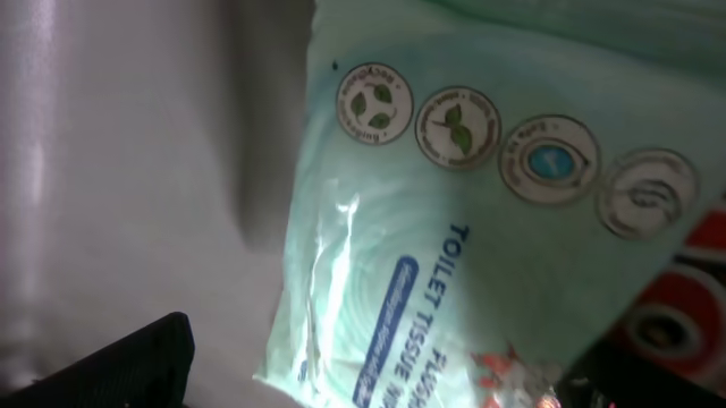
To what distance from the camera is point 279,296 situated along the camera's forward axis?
12.3 centimetres

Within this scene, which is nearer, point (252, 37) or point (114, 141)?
point (252, 37)

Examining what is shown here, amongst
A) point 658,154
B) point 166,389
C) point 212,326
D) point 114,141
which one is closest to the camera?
point 658,154

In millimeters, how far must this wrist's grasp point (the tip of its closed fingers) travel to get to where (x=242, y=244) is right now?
48

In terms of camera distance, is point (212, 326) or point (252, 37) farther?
point (212, 326)

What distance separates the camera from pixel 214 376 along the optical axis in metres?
0.154

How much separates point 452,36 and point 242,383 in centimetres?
14.9

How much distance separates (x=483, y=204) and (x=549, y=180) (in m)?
0.013

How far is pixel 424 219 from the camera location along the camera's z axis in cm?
7.6

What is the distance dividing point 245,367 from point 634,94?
151 mm

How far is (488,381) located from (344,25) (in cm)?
8.1

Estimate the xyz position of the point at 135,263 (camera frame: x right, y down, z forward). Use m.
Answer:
(-0.083, 0.021, 0.132)

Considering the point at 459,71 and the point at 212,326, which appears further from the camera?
the point at 212,326

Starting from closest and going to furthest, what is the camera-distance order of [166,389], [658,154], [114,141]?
[658,154]
[166,389]
[114,141]

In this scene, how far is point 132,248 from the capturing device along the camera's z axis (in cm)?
12.9

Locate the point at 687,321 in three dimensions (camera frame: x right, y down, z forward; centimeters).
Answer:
(6.4, 2.3, 7.2)

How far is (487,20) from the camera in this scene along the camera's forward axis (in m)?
0.071

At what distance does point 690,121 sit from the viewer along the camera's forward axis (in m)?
0.066

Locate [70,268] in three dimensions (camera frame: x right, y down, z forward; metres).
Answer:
(-0.115, 0.025, 0.142)

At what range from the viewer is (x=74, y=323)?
160mm

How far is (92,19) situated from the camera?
93 mm

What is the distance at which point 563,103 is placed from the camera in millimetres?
69

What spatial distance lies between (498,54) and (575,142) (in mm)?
22

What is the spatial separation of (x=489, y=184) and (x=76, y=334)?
0.622 feet

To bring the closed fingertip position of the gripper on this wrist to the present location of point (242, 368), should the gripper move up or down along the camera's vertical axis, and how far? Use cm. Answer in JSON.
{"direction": "down", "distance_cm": 3.2}

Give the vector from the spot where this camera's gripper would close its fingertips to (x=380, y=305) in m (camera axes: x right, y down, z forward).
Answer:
(0.004, -0.011, -0.013)

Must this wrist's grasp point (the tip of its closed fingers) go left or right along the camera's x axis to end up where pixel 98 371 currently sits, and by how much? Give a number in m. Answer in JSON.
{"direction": "left", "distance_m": 0.049}
